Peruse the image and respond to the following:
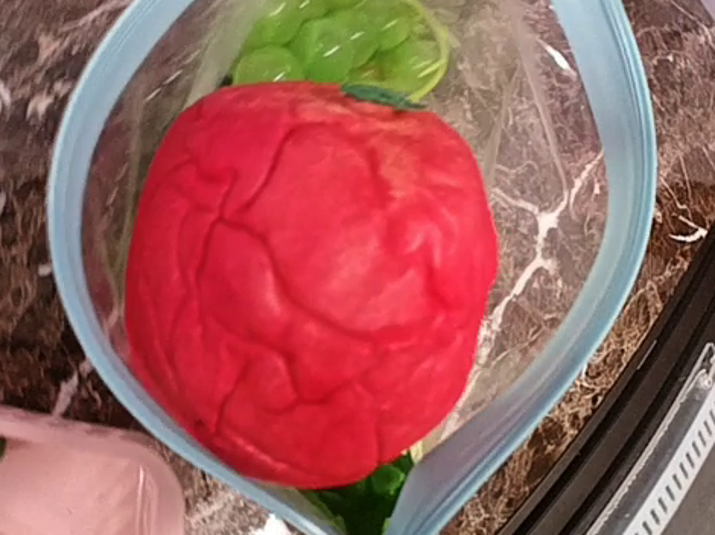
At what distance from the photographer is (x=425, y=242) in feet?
0.24

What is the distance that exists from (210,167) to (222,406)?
0.125 ft

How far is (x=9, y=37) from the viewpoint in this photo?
0.21 m

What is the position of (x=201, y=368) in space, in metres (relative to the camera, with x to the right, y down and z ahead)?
(-0.024, 0.016, 0.078)

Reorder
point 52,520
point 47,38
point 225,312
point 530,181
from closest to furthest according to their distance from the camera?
1. point 225,312
2. point 52,520
3. point 47,38
4. point 530,181

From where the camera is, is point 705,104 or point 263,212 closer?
point 263,212

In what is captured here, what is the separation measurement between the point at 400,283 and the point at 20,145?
226 millimetres

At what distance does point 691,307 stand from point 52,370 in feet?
1.38

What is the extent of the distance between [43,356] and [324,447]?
0.605 feet

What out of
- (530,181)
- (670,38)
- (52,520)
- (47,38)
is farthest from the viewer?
(670,38)

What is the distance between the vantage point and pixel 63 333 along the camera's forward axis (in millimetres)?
208

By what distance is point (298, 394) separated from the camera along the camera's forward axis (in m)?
0.08

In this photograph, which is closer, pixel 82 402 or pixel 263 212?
pixel 263 212

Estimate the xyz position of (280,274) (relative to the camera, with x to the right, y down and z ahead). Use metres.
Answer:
(-0.011, 0.001, 0.073)

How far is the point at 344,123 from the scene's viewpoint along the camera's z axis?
83 mm

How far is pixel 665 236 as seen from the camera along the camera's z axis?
34.6cm

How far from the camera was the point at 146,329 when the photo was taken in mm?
83

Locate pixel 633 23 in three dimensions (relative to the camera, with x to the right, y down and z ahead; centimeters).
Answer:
(24.3, -21.8, 38.3)

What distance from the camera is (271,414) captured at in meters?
0.08

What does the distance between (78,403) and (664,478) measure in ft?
1.22

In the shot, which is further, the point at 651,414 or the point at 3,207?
the point at 651,414

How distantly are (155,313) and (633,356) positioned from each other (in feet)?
1.07

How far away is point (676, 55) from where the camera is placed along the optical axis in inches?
15.80
